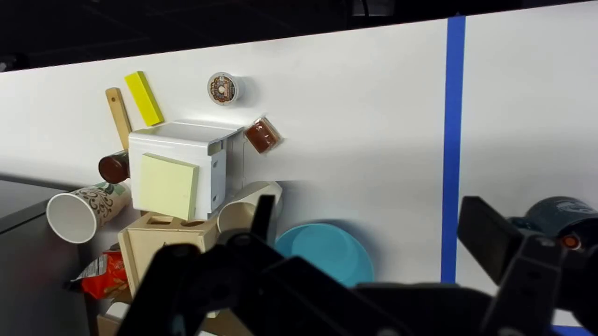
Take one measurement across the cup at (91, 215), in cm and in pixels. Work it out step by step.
True size ~ 7.8 cm
Opposite edges: (84, 187), (95, 231)
Size in pixels = sqrt((95 - 84)**2 + (231 - 187)**2) = 45 px
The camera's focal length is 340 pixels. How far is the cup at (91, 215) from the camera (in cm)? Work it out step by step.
Depth = focal length * true size / size in pixels = 340 * 7.8 / 45 = 58.9 cm
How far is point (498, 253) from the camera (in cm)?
12.9
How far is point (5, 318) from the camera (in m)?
0.534
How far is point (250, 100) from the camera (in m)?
0.567
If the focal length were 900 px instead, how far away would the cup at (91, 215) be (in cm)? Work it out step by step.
Depth = focal length * true size / size in pixels = 900 * 7.8 / 45 = 156.0 cm
